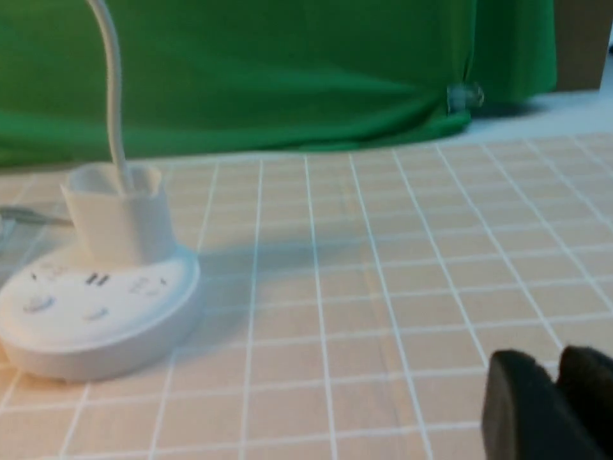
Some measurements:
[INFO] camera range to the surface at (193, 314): 38.1 cm
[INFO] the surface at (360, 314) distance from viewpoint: 39.0 cm
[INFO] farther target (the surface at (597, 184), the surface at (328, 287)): the surface at (597, 184)
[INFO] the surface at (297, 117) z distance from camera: 61.9 cm
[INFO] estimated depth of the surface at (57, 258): 41.6 cm
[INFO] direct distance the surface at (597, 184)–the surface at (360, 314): 28.4 cm
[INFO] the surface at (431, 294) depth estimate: 40.4 cm
